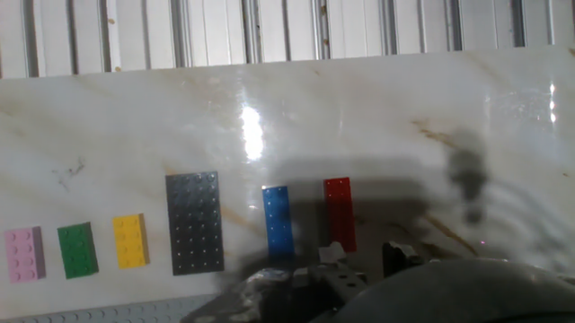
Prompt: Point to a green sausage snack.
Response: not visible

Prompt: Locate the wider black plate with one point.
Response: (194, 222)

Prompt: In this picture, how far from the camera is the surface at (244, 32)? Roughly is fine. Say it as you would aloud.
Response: ten inches

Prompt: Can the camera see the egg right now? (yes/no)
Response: no

